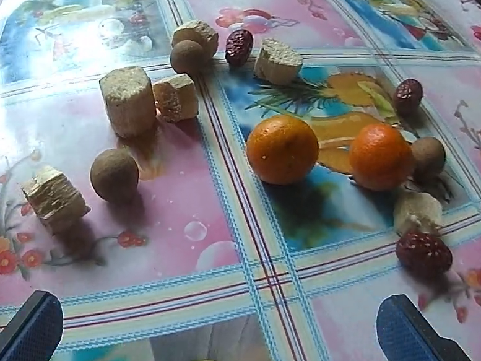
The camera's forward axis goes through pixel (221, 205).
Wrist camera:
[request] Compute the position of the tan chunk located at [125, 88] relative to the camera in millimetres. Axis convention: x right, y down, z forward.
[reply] (-47, -53, 181)
